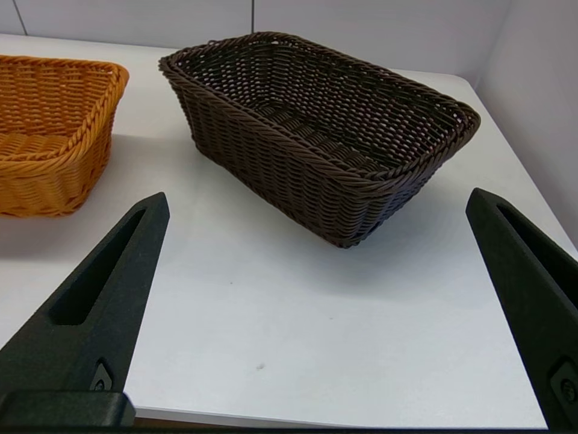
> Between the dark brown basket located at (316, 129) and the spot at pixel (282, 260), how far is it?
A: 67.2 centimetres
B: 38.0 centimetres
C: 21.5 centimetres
C
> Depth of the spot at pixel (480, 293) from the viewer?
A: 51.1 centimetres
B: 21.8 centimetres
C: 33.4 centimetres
C
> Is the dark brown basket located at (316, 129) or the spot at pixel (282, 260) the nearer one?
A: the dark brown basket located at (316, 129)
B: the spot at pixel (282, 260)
B
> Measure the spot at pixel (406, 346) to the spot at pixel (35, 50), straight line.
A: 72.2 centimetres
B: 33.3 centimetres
A
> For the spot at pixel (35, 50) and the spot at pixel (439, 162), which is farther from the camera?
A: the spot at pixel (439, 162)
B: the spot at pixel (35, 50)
B
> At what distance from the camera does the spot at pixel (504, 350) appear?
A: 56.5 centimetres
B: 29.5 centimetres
B
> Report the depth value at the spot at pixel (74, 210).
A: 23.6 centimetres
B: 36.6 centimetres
B
